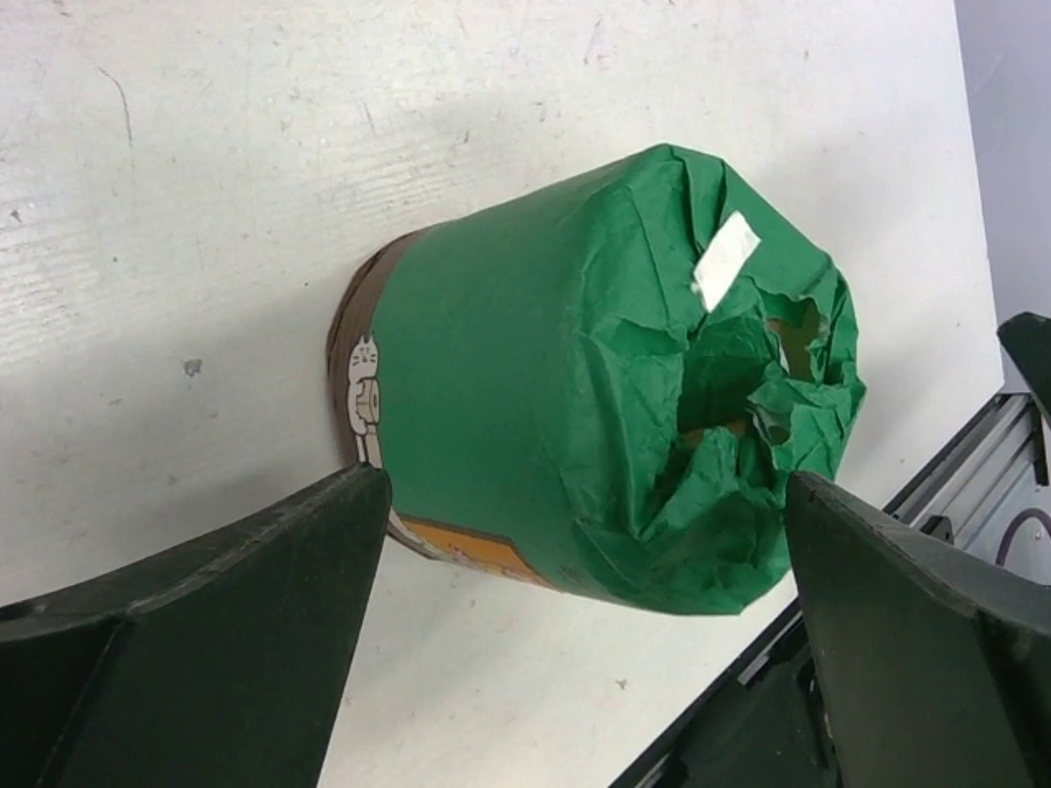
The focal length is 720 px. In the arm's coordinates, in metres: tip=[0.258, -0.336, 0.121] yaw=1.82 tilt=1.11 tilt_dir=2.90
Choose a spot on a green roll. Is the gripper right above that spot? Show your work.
Green roll: pixel (588, 396)
Where the gripper would land: (582, 482)
Gap right in the picture: about -0.003 m
Gap up in the picture: about 0.017 m
Picture right, in the arm's axes = (cos(yaw), sin(yaw)) = (cos(1.82), sin(1.82)) = (-0.247, 0.969)
Picture up, in the arm's axes = (-sin(yaw), cos(yaw)) = (-0.969, -0.247)
Move = gap right * picture right + gap up * picture up = -0.003 * (-0.247, 0.969) + 0.017 * (-0.969, -0.247) = (-0.016, -0.007) m
Target = tip + move = (0.258, -0.336) + (-0.016, -0.007) = (0.242, -0.343) m
Distance to move = sqrt((-0.016)^2 + (-0.007)^2) = 0.017 m
Lined up (within 0.02 m)? 0.017 < 0.02, so yes
